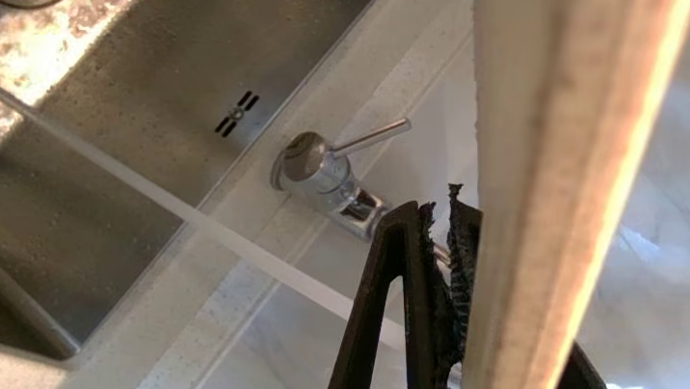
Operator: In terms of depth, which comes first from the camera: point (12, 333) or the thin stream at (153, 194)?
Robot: The thin stream at (153, 194).
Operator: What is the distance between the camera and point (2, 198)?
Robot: 55 cm.
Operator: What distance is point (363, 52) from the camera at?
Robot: 60 cm.
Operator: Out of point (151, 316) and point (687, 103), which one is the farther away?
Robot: Point (687, 103).
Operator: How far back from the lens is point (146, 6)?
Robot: 61 cm.
